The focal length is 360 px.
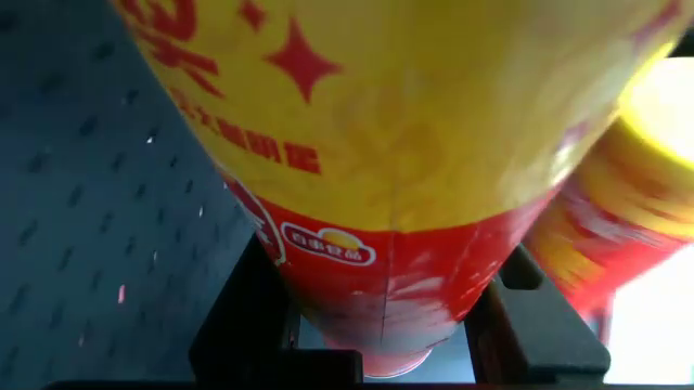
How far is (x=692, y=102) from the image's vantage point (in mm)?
137

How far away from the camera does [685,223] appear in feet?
0.48

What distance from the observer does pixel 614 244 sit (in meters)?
0.17

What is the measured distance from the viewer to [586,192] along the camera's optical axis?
6.36 inches

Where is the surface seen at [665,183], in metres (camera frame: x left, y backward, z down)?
(-0.123, -0.135, -0.006)

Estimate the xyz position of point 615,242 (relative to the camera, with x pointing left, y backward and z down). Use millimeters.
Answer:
(-129, -168, 20)

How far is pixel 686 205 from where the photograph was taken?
0.14 meters

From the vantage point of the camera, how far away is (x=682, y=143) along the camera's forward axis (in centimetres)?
12.9

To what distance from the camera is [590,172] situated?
0.15 metres

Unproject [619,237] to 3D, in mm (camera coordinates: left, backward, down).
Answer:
(-129, -166, 18)

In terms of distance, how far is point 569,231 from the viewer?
0.18 meters

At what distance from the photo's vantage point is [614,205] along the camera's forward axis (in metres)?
0.15
